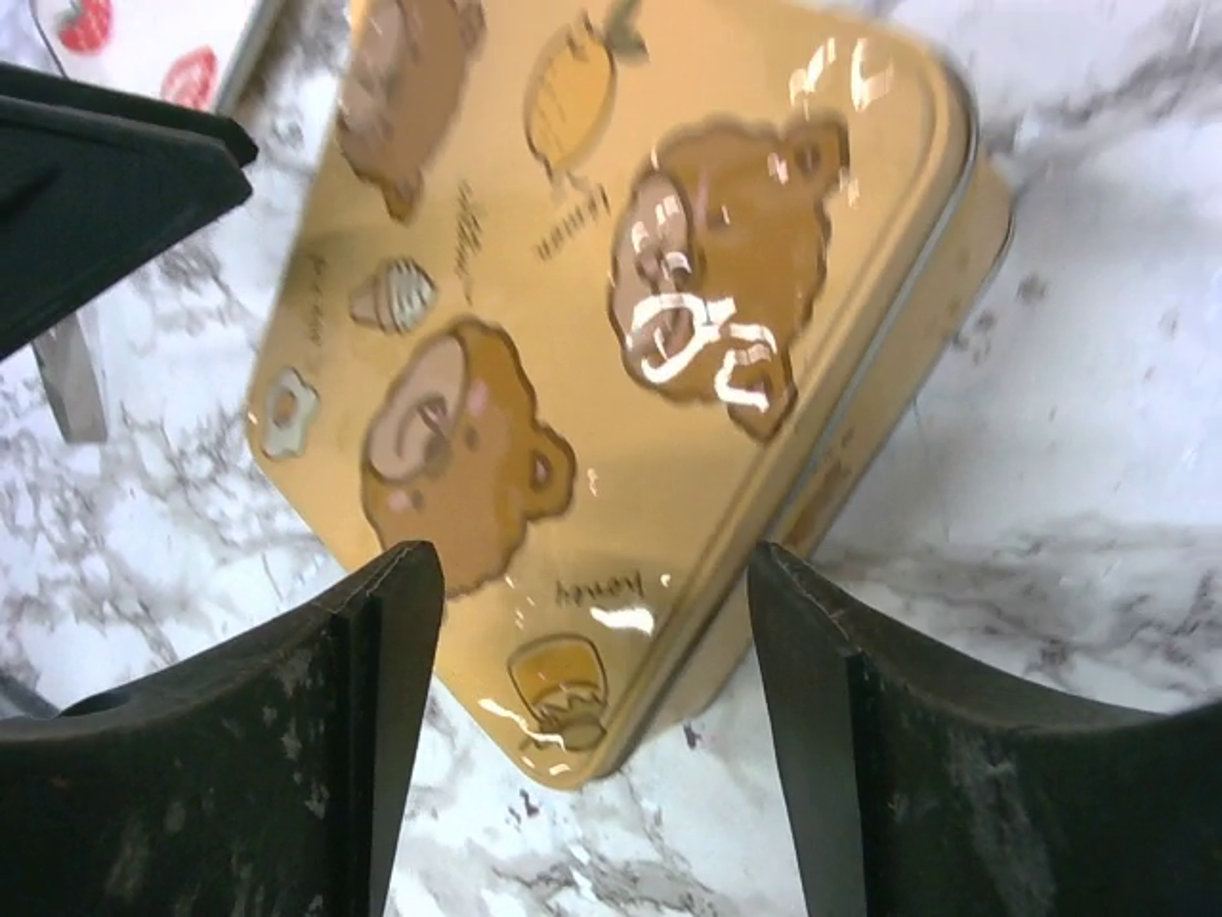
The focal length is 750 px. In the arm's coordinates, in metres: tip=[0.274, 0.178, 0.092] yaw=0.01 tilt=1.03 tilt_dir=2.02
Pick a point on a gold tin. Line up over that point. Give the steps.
Gold tin: at (638, 262)
Going straight down, the gripper lands at: (643, 552)
Gap right in the picture ≈ 0.003 m
Gap up in the picture ≈ 0.063 m
Picture right, in the arm's axes = (cos(yaw), sin(yaw)) = (cos(0.01), sin(0.01)) = (1.000, 0.010)
Picture up, in the arm's axes = (-sin(yaw), cos(yaw)) = (-0.010, 1.000)
Move = gap right × picture right + gap up × picture up = 0.003 × (1.000, 0.010) + 0.063 × (-0.010, 1.000) = (0.002, 0.063) m
Target = tip + move = (0.274, 0.178) + (0.002, 0.063) = (0.276, 0.241) m
Distance to move = √(0.002² + 0.063²) = 0.063 m
Lined up before moving (within 0.02 m)? 0.063 ≥ 0.02, so no
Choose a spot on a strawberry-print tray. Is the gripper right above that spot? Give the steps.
Strawberry-print tray: at (188, 52)
Going straight down, the gripper lands at: (643, 552)
Gap right in the picture ≈ -0.311 m
Gap up in the picture ≈ 0.243 m
Picture right, in the arm's axes = (cos(yaw), sin(yaw)) = (cos(0.01), sin(0.01)) = (1.000, 0.010)
Picture up, in the arm's axes = (-sin(yaw), cos(yaw)) = (-0.010, 1.000)
Move = gap right × picture right + gap up × picture up = -0.311 × (1.000, 0.010) + 0.243 × (-0.010, 1.000) = (-0.313, 0.240) m
Target = tip + move = (0.274, 0.178) + (-0.313, 0.240) = (-0.039, 0.418) m
Distance to move = √((-0.313)² + 0.240²) = 0.394 m
Lined up (within 0.02 m)? 0.394 ≥ 0.02, so no
